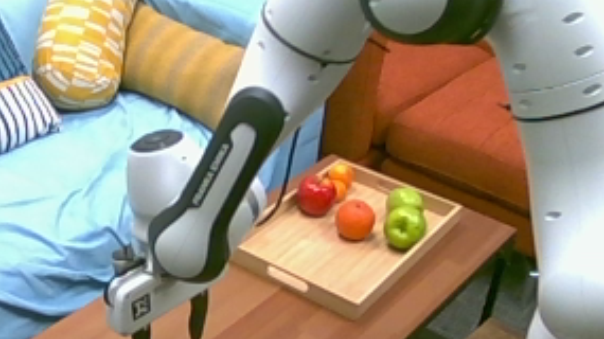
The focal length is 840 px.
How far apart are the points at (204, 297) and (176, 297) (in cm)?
6.7
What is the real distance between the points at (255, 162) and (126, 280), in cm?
29.1
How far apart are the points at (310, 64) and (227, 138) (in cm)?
11.3
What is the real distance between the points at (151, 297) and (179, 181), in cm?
17.5
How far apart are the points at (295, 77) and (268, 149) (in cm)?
7.9
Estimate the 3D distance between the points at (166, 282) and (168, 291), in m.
0.013
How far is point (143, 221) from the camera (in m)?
1.073
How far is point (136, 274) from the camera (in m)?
1.105
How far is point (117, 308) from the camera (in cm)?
109.6
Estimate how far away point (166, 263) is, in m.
0.973
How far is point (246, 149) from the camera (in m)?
0.881
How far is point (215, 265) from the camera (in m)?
0.957
